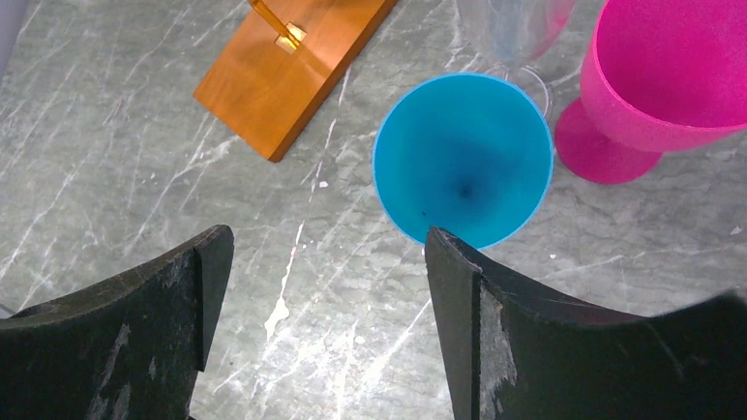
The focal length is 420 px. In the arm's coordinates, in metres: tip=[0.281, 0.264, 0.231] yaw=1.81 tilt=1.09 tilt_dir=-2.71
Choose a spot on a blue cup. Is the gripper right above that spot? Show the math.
Blue cup: at (463, 146)
Going straight down, the gripper lands at: (425, 253)
Offset right in the picture: about 0.041 m
Offset up in the picture: about 0.060 m
Picture right, in the arm's axes = (cos(yaw), sin(yaw)) = (cos(1.81), sin(1.81)) = (-0.237, 0.972)
Picture up, in the arm's axes = (-sin(yaw), cos(yaw)) = (-0.972, -0.237)
Move = offset right * picture right + offset up * picture up = 0.041 * (-0.237, 0.972) + 0.060 * (-0.972, -0.237) = (-0.068, 0.026) m
Target = tip + move = (0.281, 0.264) + (-0.068, 0.026) = (0.213, 0.290) m
Distance to move = sqrt((-0.068)^2 + 0.026^2) = 0.073 m
Lined up (within 0.02 m)? 0.073 >= 0.02, so no
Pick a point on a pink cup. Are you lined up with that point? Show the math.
Pink cup: at (660, 105)
Going straight down, the gripper lands at: (425, 253)
Offset right in the picture: about 0.155 m
Offset up in the picture: about 0.087 m
Picture right, in the arm's axes = (cos(yaw), sin(yaw)) = (cos(1.81), sin(1.81)) = (-0.237, 0.972)
Picture up, in the arm's axes = (-sin(yaw), cos(yaw)) = (-0.972, -0.237)
Move = offset right * picture right + offset up * picture up = 0.155 * (-0.237, 0.972) + 0.087 * (-0.972, -0.237) = (-0.121, 0.130) m
Target = tip + move = (0.281, 0.264) + (-0.121, 0.130) = (0.160, 0.394) m
Distance to move = sqrt((-0.121)^2 + 0.130^2) = 0.178 m
Lined up (within 0.02 m)? 0.178 >= 0.02, so no
